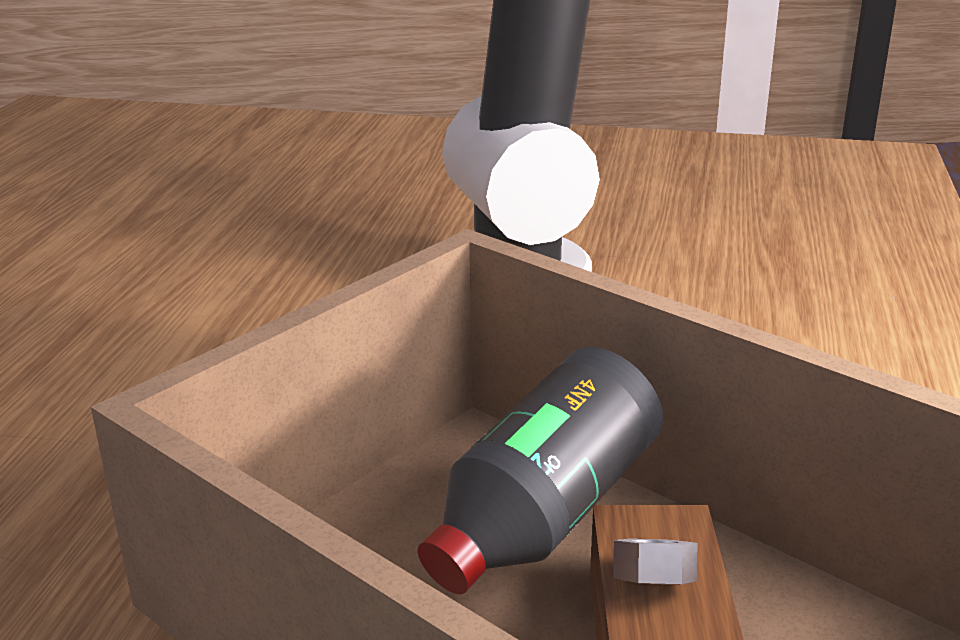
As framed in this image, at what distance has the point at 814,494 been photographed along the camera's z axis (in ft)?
1.85

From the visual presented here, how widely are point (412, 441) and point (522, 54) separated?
0.877ft

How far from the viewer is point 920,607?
0.55 meters

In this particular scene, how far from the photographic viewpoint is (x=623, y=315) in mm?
605

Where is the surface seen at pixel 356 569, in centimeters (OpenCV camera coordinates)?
(-4.6, 9.2, 41.1)

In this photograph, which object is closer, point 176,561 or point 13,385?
point 176,561

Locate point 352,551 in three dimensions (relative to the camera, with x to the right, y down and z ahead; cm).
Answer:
(-4.8, 8.7, 42.0)

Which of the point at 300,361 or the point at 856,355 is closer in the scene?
the point at 300,361

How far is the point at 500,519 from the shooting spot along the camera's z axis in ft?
1.66

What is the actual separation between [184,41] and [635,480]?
8.517 ft

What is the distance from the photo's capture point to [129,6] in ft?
9.49

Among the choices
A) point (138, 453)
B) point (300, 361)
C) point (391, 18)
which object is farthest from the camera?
point (391, 18)

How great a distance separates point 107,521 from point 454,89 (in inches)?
100.91

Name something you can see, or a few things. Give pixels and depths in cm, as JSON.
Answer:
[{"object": "bottle", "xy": [542, 467], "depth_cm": 51.6}]

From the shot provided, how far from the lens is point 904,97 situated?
320.4 centimetres

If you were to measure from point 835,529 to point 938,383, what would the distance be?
0.23 m

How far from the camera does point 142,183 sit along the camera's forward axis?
1082 millimetres

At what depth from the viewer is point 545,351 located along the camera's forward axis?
0.66m
